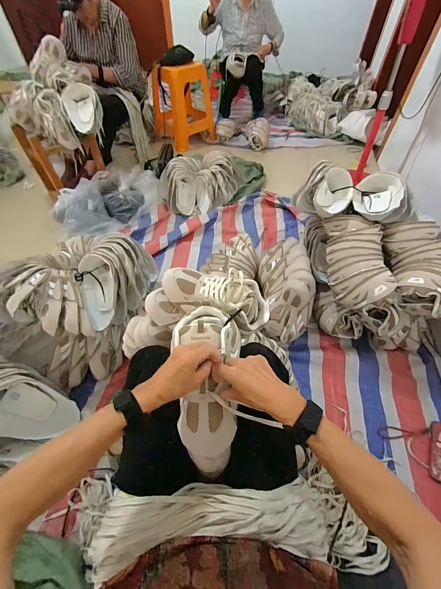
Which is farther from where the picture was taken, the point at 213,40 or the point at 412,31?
the point at 213,40

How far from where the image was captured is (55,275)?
777 millimetres

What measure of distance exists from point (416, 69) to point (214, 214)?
137.7 cm

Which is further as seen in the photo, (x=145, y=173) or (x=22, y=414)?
(x=145, y=173)

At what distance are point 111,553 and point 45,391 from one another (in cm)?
52.7

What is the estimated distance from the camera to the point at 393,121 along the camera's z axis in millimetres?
1574

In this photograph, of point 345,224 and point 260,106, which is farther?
point 260,106

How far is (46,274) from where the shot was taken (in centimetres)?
77.8

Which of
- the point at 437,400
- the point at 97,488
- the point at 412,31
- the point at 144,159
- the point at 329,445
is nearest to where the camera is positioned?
the point at 329,445

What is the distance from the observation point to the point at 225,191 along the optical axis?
4.519ft

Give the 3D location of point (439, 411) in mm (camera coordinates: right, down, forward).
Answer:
(665, 354, 767)

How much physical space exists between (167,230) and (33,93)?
827 mm

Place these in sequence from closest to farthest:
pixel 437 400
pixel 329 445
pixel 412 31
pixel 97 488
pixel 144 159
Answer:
pixel 329 445
pixel 97 488
pixel 437 400
pixel 412 31
pixel 144 159

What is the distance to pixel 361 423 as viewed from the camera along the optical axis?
753mm

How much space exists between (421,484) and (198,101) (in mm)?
2651

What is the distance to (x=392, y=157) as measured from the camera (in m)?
1.600

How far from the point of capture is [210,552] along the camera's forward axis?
318 millimetres

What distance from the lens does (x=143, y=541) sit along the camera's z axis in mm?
351

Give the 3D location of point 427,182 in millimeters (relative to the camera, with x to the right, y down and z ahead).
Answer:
(926, -503, 1129)

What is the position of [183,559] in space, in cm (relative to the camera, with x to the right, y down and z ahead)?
(-4.4, 31.5, 30.0)

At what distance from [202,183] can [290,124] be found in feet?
4.213

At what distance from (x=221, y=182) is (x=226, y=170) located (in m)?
0.093

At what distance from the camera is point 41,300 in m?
0.733
